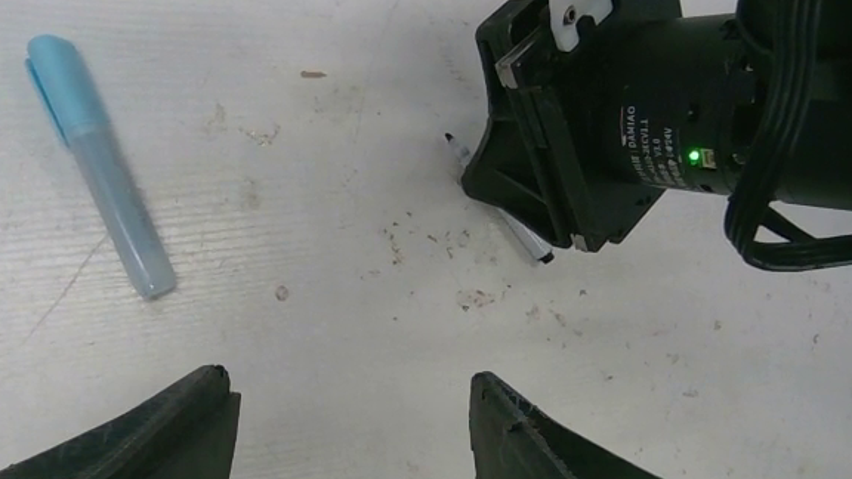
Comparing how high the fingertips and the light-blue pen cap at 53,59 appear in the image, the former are lower.
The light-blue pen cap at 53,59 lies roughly 213 mm from the fingertips.
